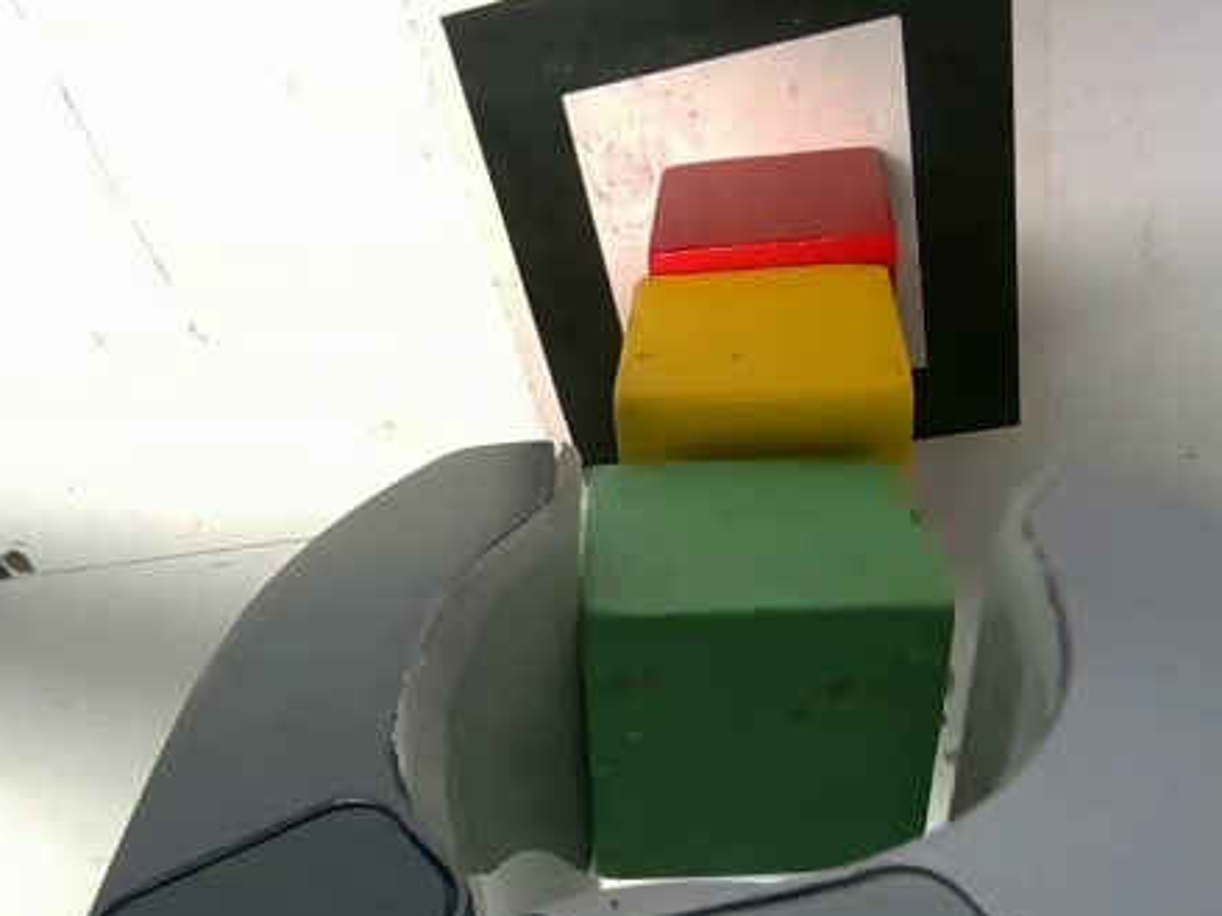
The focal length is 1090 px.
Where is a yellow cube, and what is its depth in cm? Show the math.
Position in the image: (783, 360)
Edge pixels: (622, 364), (908, 364)
Size in the image = 908 − 622 = 286 px
Actual size ≈ 4.0 cm
Depth = focal length × actual size ÷ size in the image = 1090 × 4.0 ÷ 286 = 15.2 cm
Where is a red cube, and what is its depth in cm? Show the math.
Position in the image: (814, 207)
Edge pixels: (656, 214), (890, 208)
Size in the image = √((890 − 656)² + (214 − 208)²) = 234 px
Actual size ≈ 4.0 cm
Depth = focal length × actual size ÷ size in the image = 1090 × 4.0 ÷ 234 = 18.6 cm
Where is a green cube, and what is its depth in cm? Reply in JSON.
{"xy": [739, 625], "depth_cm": 11.1}
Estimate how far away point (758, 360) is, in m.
0.15
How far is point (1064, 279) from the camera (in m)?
0.21
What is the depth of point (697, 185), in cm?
20.0
